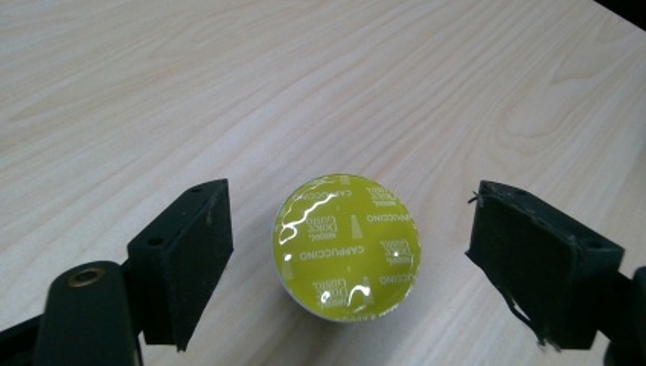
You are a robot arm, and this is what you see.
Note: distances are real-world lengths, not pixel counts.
How long would a straight line from the spot at [471, 203] to the spot at [489, 346] be? -> 7.0 centimetres
Let me know the depth of the spot at [511, 278]. -> 8.2 centimetres
Point to the round yellow-green foil-topped coffee capsule, then give the depth in centimetres. Answer "missing" if you can't see it. -> [348, 246], 11.4 centimetres
